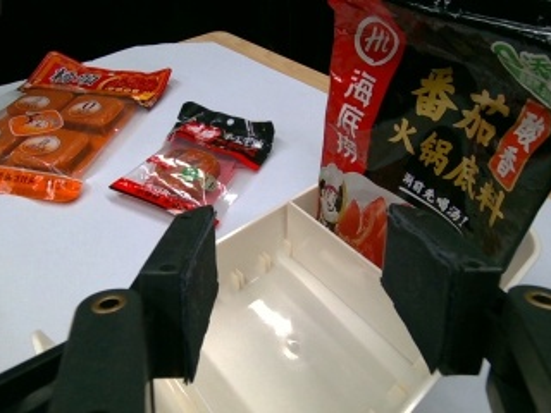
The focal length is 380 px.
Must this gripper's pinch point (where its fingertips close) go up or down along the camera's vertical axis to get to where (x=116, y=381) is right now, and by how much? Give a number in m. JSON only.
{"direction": "down", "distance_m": 0.017}

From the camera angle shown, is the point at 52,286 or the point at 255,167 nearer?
the point at 52,286

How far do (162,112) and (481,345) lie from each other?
0.45 metres

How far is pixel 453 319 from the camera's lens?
0.07m

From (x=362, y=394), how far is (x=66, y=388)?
0.698 ft

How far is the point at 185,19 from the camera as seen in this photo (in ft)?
4.54

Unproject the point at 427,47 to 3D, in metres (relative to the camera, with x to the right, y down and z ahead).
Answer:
(0.070, -0.073, 0.172)

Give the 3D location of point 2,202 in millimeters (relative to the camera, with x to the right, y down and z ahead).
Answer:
(-253, -4, 339)

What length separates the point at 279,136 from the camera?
1.401 feet

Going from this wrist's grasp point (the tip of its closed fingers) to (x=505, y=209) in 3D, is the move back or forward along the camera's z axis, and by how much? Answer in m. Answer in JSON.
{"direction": "forward", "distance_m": 0.038}

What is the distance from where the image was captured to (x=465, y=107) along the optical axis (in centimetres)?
16.6

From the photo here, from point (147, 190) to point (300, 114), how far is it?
0.22 metres

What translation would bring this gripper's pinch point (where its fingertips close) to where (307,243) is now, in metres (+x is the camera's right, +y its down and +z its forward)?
(0.016, 0.020, 0.159)

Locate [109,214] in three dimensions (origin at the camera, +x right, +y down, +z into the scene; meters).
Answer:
(-0.149, 0.007, 0.331)

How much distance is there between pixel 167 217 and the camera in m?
0.33

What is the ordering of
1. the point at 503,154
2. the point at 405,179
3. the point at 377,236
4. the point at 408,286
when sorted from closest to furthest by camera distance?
the point at 408,286 < the point at 503,154 < the point at 405,179 < the point at 377,236

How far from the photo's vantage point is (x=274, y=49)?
159.4 cm

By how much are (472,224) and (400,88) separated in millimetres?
76

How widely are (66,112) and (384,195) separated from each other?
1.233ft

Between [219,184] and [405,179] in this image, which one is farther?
[219,184]

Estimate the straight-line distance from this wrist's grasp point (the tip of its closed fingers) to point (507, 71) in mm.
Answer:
102

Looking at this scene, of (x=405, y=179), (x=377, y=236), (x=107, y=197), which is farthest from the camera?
(x=107, y=197)

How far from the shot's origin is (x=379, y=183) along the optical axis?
0.22 m

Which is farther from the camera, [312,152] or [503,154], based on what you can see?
[312,152]

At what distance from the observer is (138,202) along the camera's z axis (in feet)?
1.13

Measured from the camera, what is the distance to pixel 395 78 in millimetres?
194

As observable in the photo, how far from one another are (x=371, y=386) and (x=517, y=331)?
0.620ft
